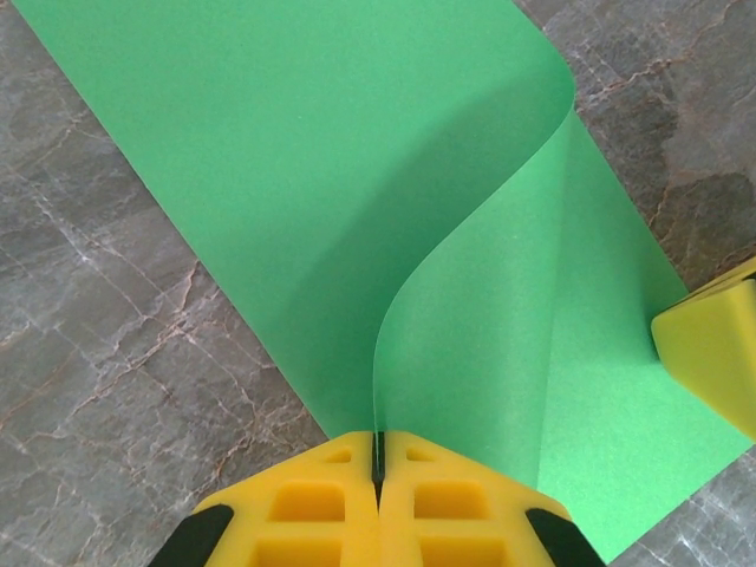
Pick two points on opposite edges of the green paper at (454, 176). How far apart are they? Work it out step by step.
Actual span ≈ 9.7 cm
Opposite edges: (251, 325), (573, 90)
Span in the image = √((573 - 251)² + (325 - 90)²) = 399 px
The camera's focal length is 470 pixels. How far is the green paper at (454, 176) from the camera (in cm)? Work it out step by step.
Depth = focal length × actual span / span in the image = 470 × 9.7 / 399 = 11.4 cm
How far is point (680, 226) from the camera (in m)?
0.119
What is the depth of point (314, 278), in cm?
10.6
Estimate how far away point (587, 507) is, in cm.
11.4
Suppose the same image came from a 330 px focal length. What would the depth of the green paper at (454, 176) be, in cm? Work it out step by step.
Depth = focal length × actual span / span in the image = 330 × 9.7 / 399 = 8.0 cm
